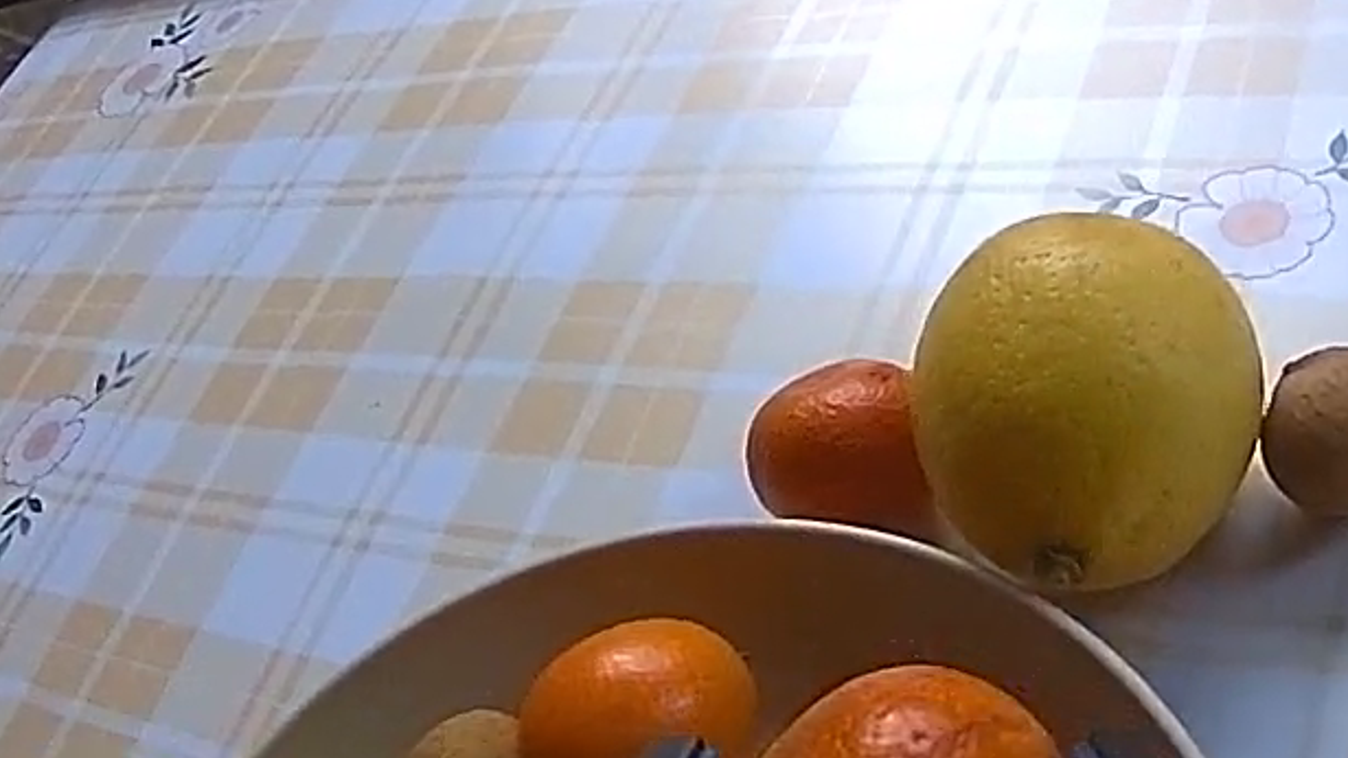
To fit around the large lemon at (1083, 371), the fingers should spread 5.2cm.
The depth at the large lemon at (1083, 371) is 23.5cm.
